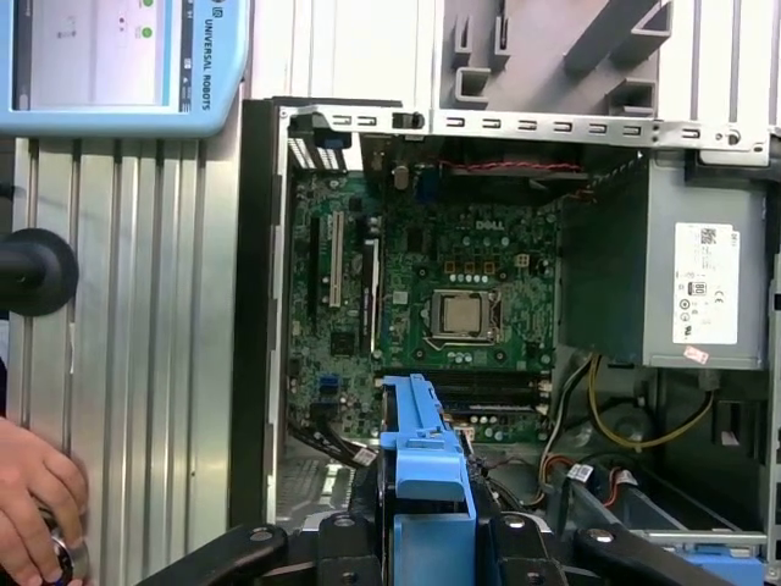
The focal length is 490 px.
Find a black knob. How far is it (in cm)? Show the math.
Location: (31, 267)
Endpoints: (39, 228), (39, 316)
Apparent span = 316 - 228 = 88 px
Physical span ≈ 8.3 cm
Distance = focal length * physical span / apparent span = 490 * 8.3 / 88 = 46.2 cm
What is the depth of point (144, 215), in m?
0.458
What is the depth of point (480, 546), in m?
0.127
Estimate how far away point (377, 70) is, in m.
0.460
